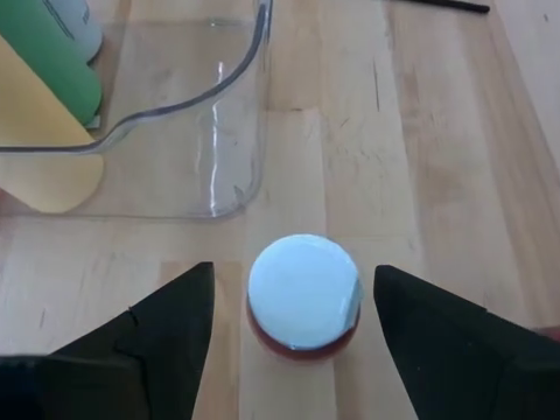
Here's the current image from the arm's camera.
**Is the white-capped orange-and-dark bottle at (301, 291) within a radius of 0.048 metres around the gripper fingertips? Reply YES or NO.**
YES

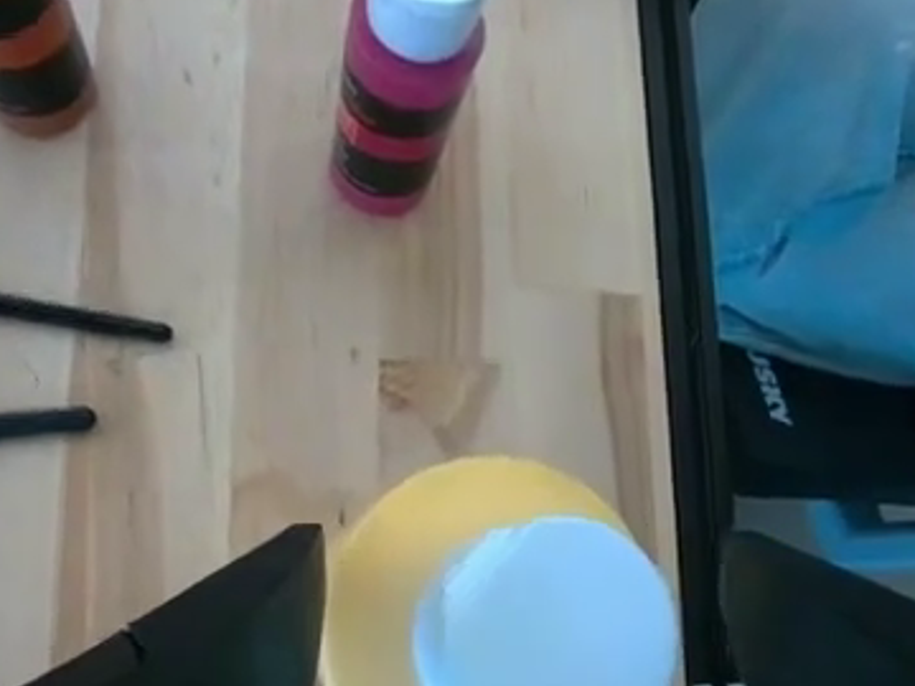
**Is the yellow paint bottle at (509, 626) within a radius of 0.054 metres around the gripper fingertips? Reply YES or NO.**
YES

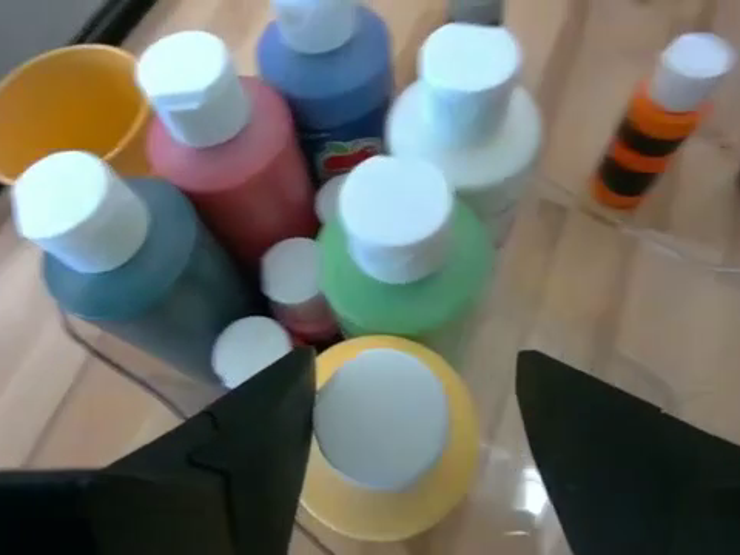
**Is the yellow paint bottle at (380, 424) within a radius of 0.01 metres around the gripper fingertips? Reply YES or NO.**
NO

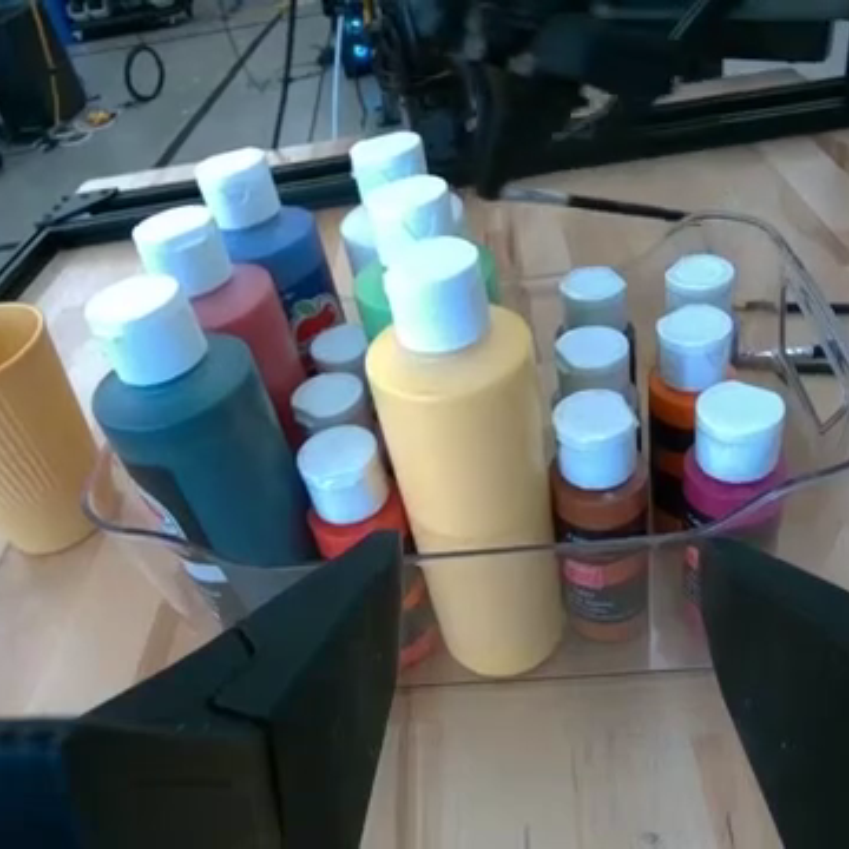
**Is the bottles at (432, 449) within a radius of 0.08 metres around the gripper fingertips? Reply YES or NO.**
NO

